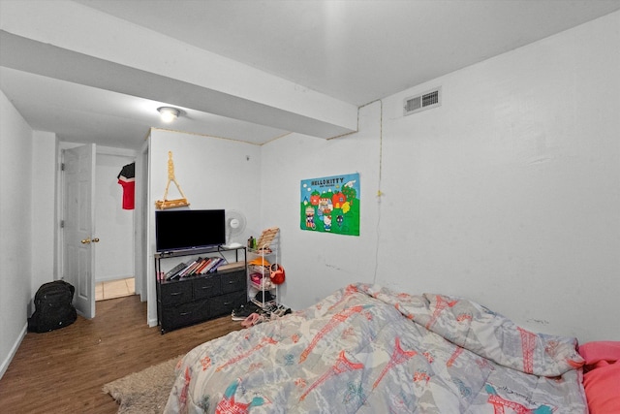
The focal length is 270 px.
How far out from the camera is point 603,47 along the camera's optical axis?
145 cm

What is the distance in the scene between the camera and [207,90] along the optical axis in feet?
5.83

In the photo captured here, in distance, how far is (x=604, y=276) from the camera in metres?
1.44

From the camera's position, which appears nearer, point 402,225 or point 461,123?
point 461,123

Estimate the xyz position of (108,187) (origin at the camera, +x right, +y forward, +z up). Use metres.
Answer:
(-3.76, 4.97, 0.36)

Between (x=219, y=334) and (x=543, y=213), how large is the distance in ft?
10.4

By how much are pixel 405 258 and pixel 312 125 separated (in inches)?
58.1

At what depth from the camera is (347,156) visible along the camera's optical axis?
285 cm

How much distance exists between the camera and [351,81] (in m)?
2.19

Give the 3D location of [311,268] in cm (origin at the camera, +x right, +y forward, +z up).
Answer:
(2, 332, -76)

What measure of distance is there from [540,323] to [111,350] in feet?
12.1

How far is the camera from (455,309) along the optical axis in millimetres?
1836

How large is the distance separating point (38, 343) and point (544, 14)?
16.6ft

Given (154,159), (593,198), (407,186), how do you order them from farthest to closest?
(154,159) > (407,186) > (593,198)

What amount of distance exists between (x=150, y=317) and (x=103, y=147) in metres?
2.89

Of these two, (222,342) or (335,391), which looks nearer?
(335,391)

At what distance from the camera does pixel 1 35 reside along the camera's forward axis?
1.20 m

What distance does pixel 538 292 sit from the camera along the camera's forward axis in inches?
65.3

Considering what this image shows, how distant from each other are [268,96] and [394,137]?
3.84 ft

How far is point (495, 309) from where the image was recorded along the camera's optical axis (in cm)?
182

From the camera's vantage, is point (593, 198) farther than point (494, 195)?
No

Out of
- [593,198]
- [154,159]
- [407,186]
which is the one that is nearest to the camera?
[593,198]

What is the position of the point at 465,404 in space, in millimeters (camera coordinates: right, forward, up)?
(744, 1272, -946)
